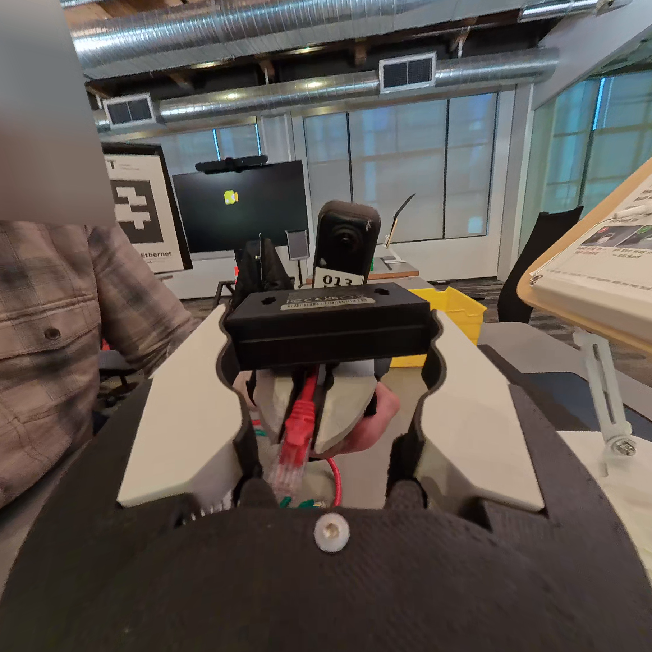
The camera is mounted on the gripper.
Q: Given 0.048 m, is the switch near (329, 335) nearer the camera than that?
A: No.
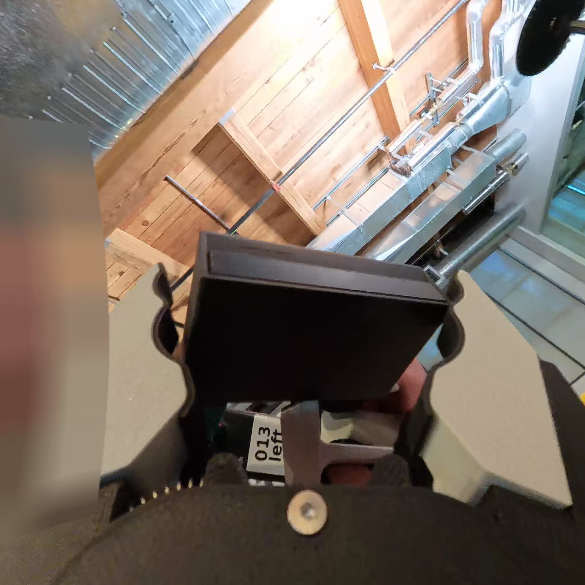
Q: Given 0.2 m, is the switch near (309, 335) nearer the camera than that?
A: Yes.
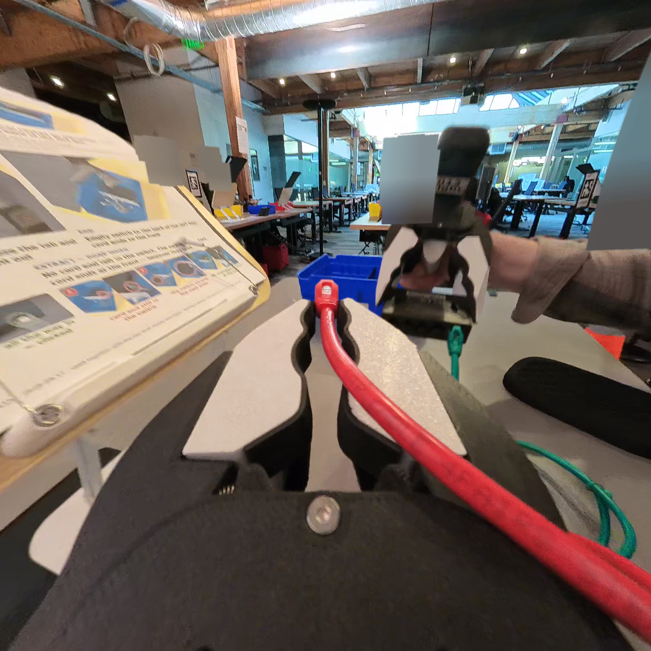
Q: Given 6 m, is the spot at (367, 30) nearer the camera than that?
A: Yes.
